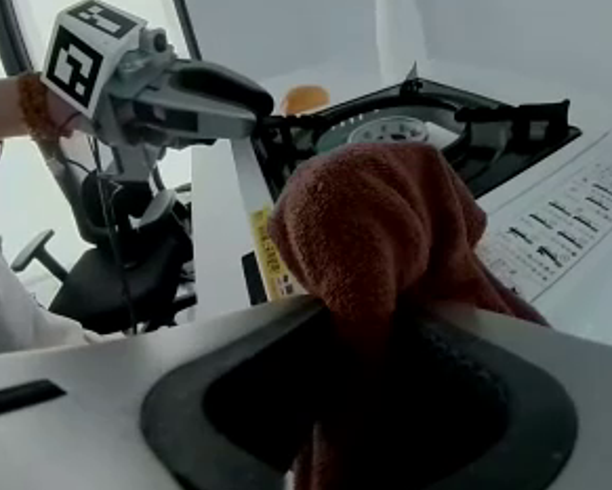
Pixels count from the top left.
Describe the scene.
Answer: A reddish-brown cloth bunches up in front of the camera, with a white surface behind it holding a dark-framed object, an orange item and a sheet printed with small drawings. At the upper left, a gray gripper with a black-and-white marker is held out near a person's wrist. A black office chair stands on the floor to the left.
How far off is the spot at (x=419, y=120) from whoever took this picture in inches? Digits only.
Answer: 9.6
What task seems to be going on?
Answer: A gripper seems to be holding a cloth, perhaps to wipe or move it, near a white work surface.
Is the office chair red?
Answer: No, it's black.
